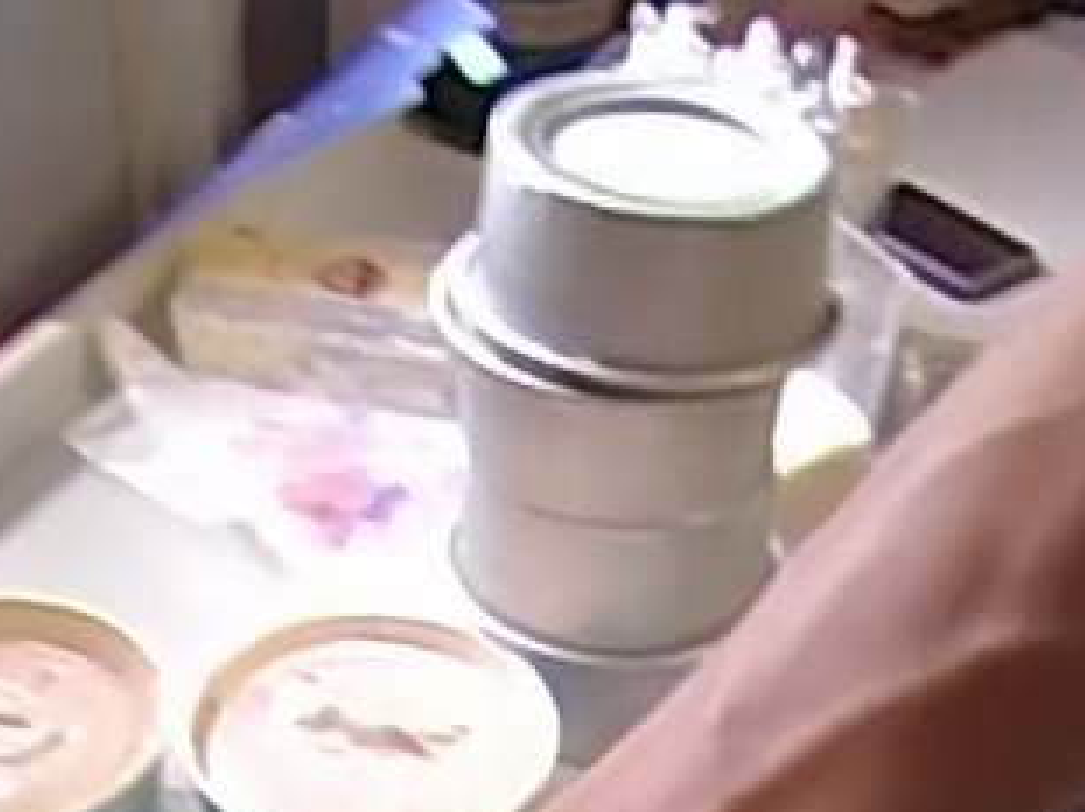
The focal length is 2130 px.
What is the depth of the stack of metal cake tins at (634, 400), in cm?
94.8
